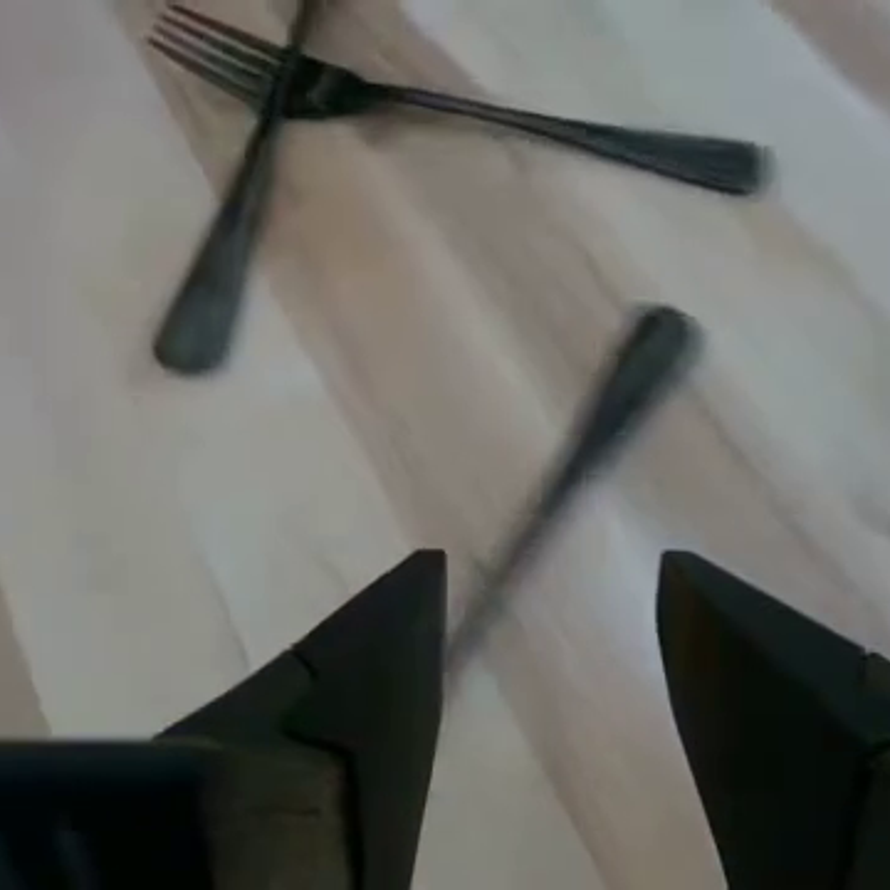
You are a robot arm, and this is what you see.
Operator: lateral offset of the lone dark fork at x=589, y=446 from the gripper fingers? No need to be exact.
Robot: right by 0.02 meters
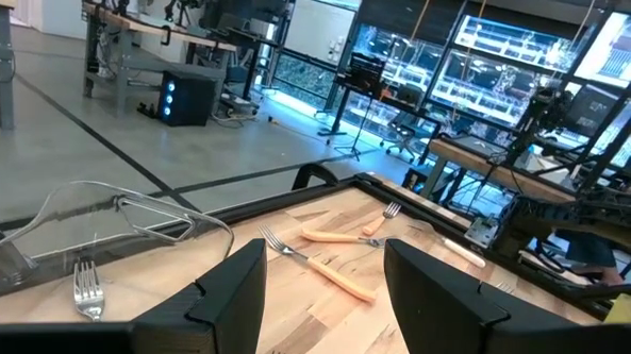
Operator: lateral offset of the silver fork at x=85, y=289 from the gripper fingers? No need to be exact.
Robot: left by 0.22 meters
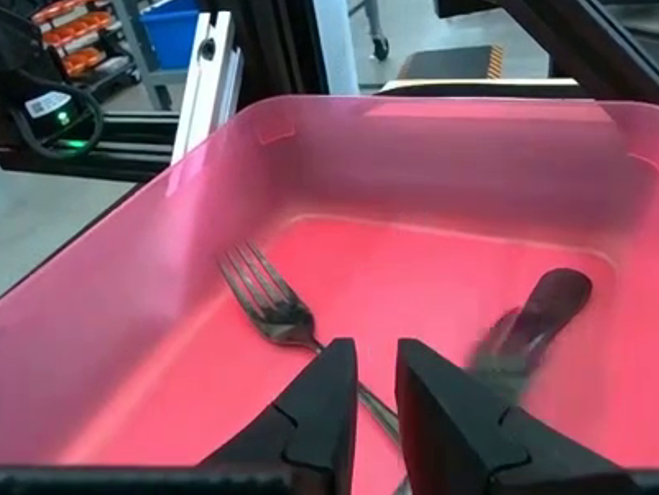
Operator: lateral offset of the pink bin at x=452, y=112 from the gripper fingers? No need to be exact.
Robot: right by 0.05 meters
